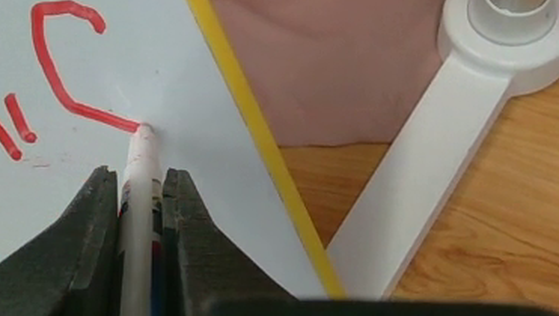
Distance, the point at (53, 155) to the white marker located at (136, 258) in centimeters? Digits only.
8

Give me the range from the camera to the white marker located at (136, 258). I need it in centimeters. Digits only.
12

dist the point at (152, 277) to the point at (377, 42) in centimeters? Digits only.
23

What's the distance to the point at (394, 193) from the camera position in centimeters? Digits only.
29

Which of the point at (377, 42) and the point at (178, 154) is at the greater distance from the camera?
point at (377, 42)

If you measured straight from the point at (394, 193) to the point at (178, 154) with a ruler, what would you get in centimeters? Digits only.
13

